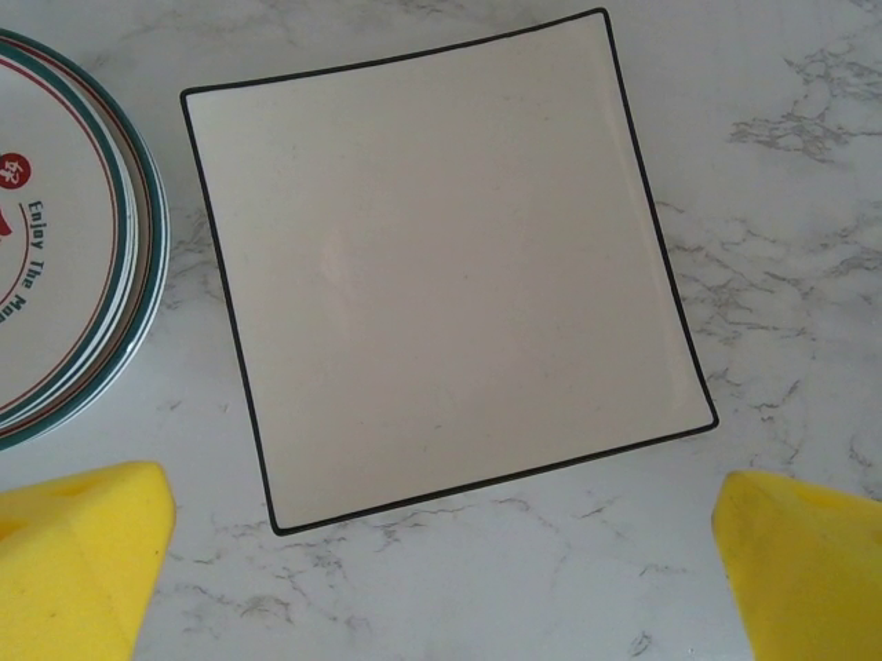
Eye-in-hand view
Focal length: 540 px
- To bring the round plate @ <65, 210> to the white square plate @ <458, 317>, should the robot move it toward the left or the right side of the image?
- right
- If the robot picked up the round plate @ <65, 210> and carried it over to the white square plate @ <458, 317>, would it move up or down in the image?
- down
